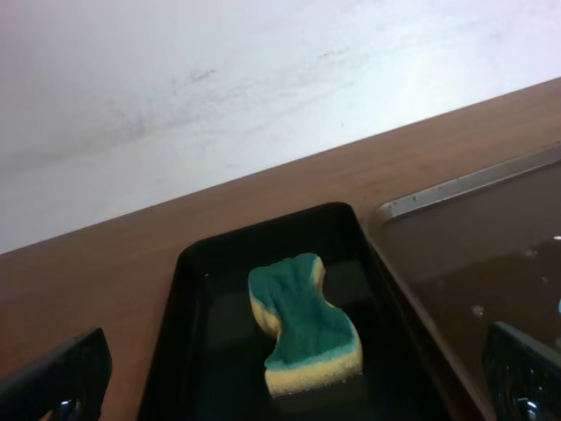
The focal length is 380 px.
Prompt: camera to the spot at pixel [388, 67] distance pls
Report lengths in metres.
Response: 0.576 m

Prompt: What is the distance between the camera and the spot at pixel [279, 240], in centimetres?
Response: 40.6 cm

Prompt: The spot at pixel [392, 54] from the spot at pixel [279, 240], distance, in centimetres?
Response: 35.7 cm

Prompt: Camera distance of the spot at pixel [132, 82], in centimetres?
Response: 54.8 cm

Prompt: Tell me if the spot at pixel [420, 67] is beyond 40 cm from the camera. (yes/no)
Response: yes

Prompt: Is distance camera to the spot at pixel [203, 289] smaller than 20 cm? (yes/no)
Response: no

